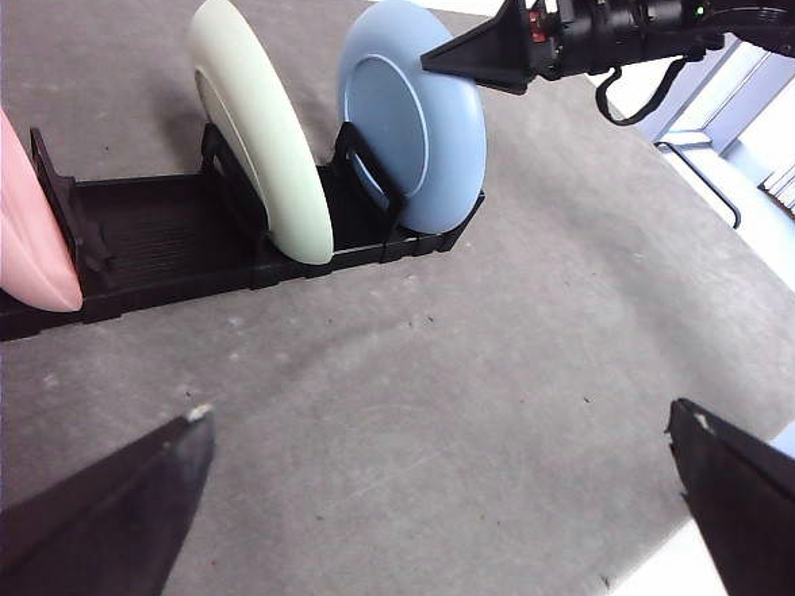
The side-to-side move that centers the gripper on the rack located at (161, 238) is 22.0 cm to the left.
